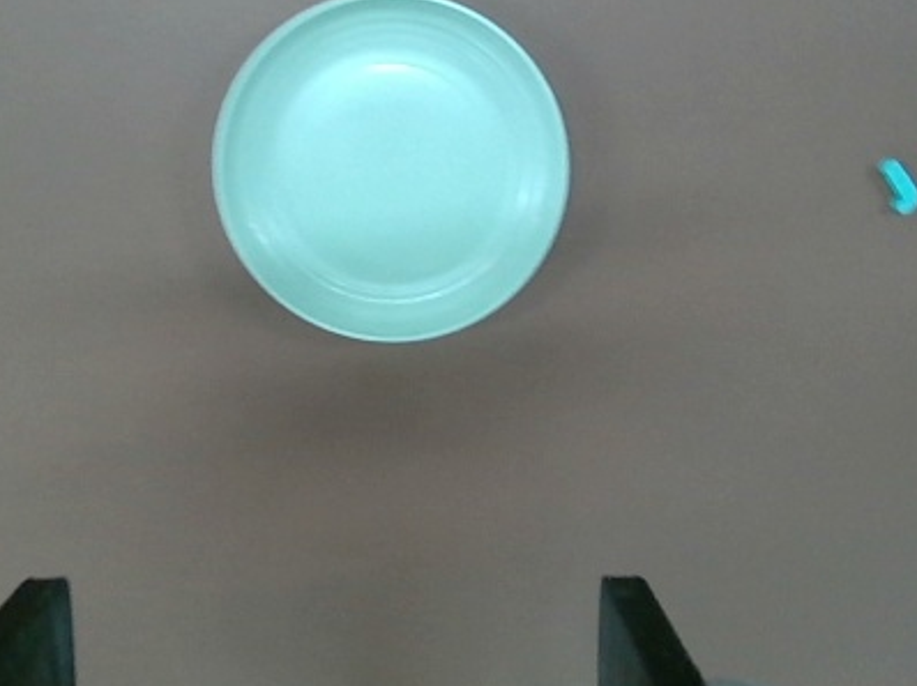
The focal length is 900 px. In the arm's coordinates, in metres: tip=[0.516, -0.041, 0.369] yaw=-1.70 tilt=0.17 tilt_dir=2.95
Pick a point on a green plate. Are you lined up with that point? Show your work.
Green plate: at (395, 166)
Where the gripper would land: (382, 201)
Error right in the picture ≈ 0.007 m
Error up in the picture ≈ 0.020 m
Picture right, in the arm's axes = (cos(yaw), sin(yaw)) = (cos(-1.70), sin(-1.70)) = (-0.129, -0.992)
Picture up, in the arm's axes = (-sin(yaw), cos(yaw)) = (0.992, -0.129)
Move = error right × picture right + error up × picture up = 0.007 × (-0.129, -0.992) + 0.020 × (0.992, -0.129) = (0.019, -0.010) m
New position = tip + move = (0.516, -0.041) + (0.019, -0.010) = (0.535, -0.051) m
Distance to move = √(0.019² + (-0.010)²) = 0.021 m
Lined up (within 0.02 m)? 0.021 ≥ 0.02, so no
